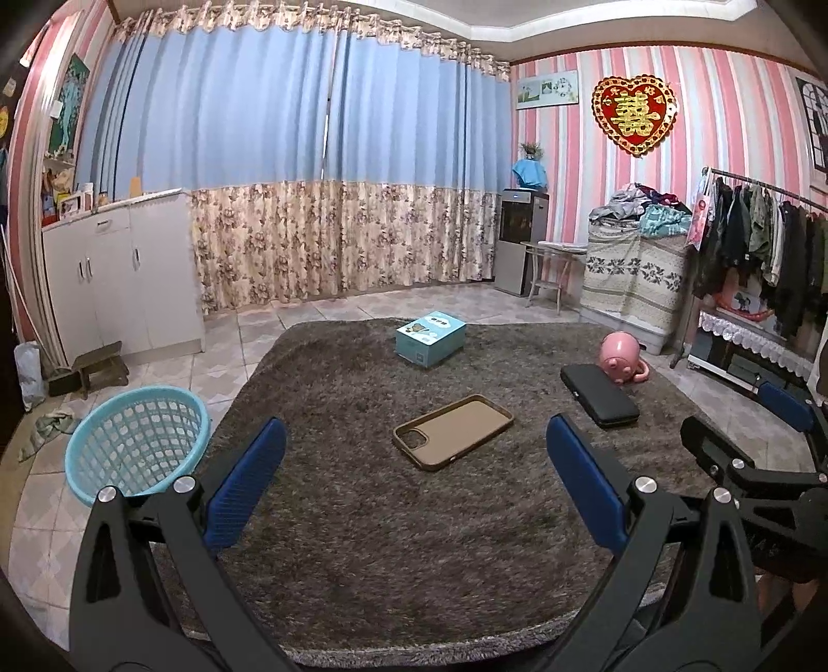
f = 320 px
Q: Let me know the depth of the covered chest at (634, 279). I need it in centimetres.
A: 180.3 cm
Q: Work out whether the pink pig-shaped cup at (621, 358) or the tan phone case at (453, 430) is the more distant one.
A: the pink pig-shaped cup
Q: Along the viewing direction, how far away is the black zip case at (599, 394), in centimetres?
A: 41.7 cm
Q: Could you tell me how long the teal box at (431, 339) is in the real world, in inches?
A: 5.1 in
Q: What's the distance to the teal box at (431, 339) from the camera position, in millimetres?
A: 510 mm
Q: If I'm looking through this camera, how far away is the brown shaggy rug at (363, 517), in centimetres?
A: 25.1 cm
